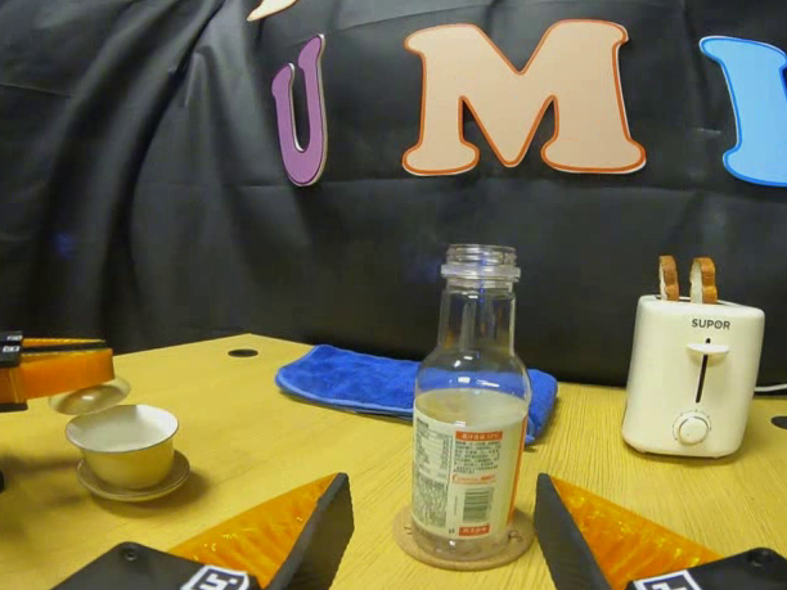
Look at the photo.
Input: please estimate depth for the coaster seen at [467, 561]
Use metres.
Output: About 0.187 m.
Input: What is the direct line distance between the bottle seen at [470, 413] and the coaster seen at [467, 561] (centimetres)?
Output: I get 10.7 cm.
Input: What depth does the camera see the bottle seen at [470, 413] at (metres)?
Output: Around 0.176 m.
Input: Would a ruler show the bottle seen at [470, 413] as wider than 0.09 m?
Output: no
